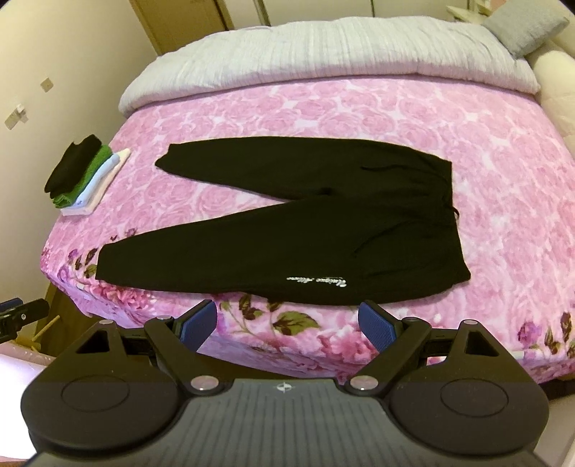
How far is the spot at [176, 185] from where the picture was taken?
75.8 cm or so.
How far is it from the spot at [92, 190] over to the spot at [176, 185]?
~40.8 cm
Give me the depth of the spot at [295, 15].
Its depth is about 159.6 cm.
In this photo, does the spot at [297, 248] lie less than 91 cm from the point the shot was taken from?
yes
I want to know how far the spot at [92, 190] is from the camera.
Roughly 82.5 cm from the viewpoint.
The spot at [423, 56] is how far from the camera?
That's 68.9 cm.
